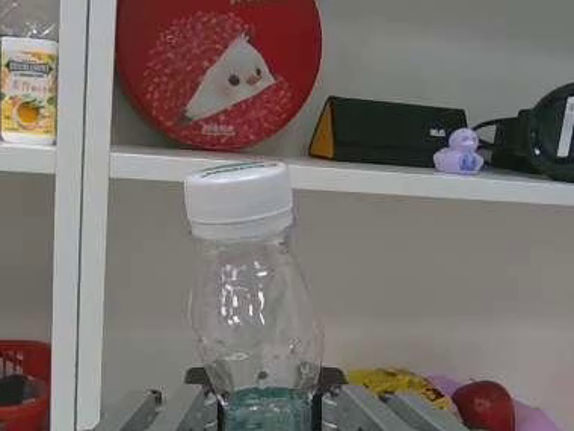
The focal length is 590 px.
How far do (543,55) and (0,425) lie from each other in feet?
2.533

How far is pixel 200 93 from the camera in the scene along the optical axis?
0.598 meters

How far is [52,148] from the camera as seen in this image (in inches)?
16.26

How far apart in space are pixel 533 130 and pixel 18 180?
1.798ft

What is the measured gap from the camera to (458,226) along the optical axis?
80.8 centimetres

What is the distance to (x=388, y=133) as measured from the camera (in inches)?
25.67

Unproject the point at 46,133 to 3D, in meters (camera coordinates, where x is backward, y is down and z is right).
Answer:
(-0.448, -0.064, -0.188)

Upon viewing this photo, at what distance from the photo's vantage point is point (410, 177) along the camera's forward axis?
50.7cm

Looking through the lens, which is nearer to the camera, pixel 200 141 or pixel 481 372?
pixel 200 141

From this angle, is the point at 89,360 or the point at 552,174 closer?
the point at 89,360

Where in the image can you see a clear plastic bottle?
[246, 294]

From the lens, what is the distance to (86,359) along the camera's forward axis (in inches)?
17.36

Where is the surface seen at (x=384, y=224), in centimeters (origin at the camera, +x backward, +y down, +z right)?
(-77.4, 1.3, 12.3)

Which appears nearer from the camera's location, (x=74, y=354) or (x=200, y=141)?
(x=74, y=354)

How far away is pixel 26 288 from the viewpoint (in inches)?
25.39

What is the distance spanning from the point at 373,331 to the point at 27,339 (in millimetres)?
438

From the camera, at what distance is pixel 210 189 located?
161mm
